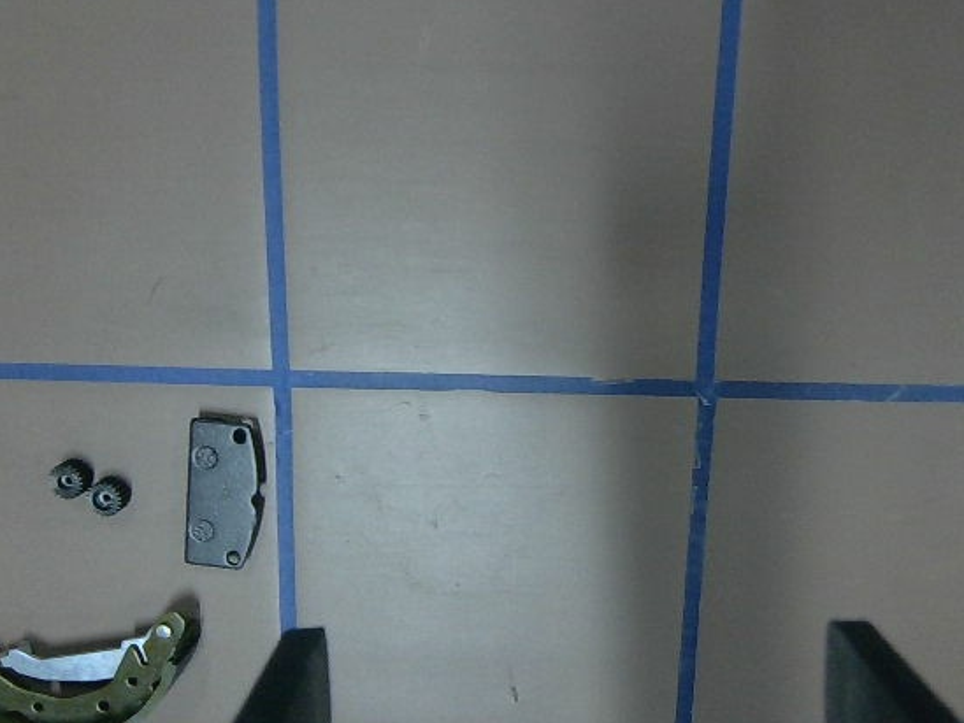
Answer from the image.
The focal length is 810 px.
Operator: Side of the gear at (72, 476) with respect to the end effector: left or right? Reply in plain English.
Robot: Left!
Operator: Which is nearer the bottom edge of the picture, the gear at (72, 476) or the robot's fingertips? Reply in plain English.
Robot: The robot's fingertips are closer to the bottom edge than the gear at (72, 476).
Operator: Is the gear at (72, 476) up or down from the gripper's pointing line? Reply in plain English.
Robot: The gripper should go down.
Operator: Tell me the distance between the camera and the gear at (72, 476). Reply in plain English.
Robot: The gear at (72, 476) sits about 474 millimeters away.
